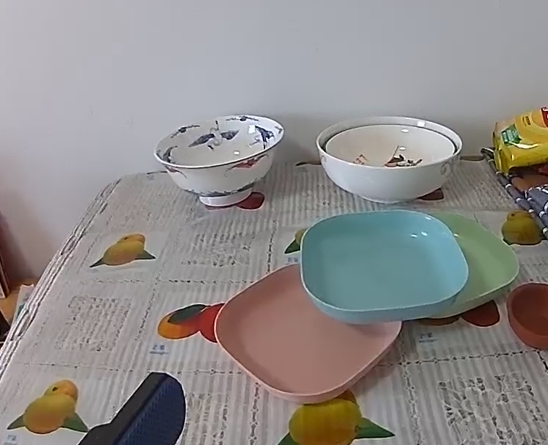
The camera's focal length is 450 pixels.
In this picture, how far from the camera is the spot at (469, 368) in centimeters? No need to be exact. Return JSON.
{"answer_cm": 33}

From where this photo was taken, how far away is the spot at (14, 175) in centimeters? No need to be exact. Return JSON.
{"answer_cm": 76}

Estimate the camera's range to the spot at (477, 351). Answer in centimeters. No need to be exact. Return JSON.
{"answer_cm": 34}

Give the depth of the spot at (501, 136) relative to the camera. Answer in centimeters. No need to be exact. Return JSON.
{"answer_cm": 58}

